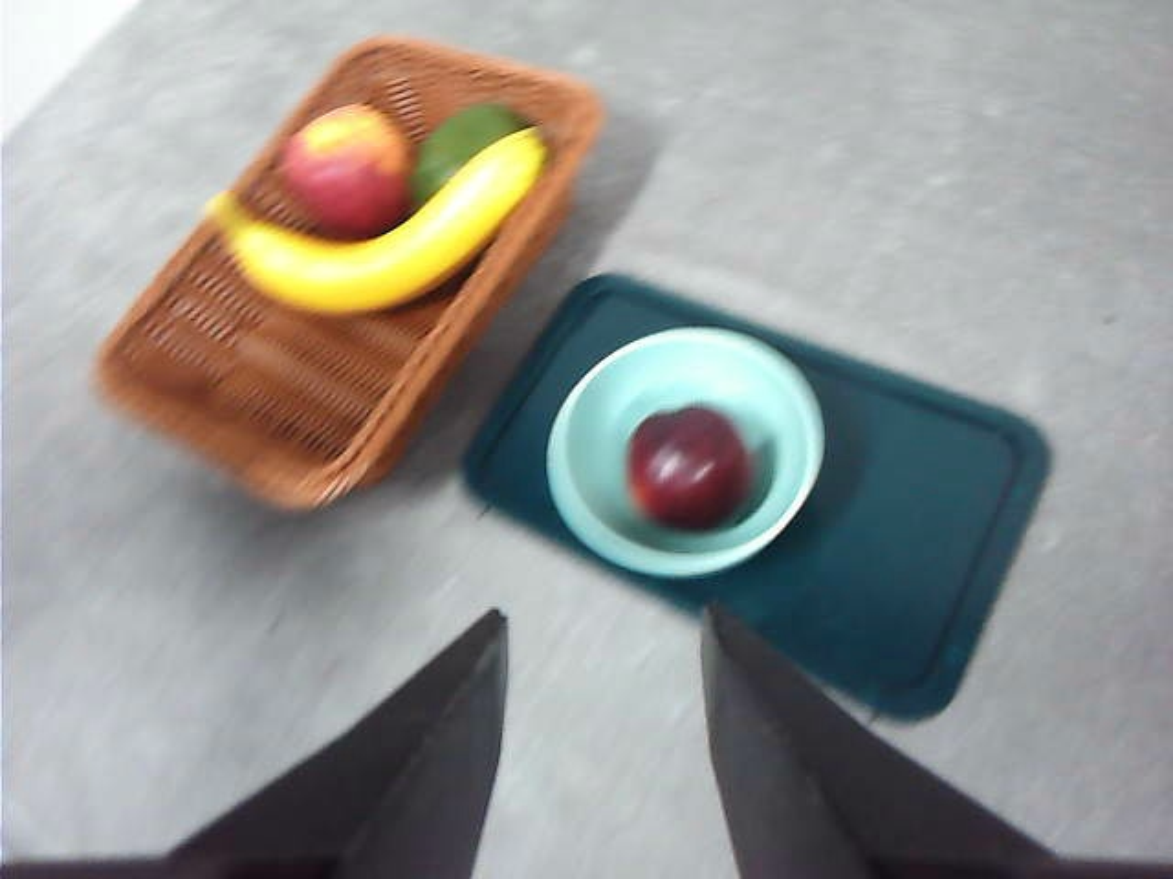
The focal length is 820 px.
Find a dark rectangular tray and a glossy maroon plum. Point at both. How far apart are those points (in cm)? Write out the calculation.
Dark rectangular tray: pixel (917, 570), depth: about 38.1 cm
Glossy maroon plum: pixel (691, 467), depth: about 36.3 cm
Gap in the image plane: about 11.6 cm
Depth gap = 38.1 - 36.3 = 1.8 cm
Distance = sqrt(gap in the image plane^2 + depth gap^2) = sqrt(11.6^2 + 1.8^2) = 11.7 cm
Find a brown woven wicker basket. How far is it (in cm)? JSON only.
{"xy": [259, 392], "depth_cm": 49.1}
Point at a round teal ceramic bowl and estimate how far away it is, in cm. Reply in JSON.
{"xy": [770, 392], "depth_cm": 38.8}
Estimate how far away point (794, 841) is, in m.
0.082
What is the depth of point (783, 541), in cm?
40.1
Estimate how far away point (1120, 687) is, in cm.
34.6
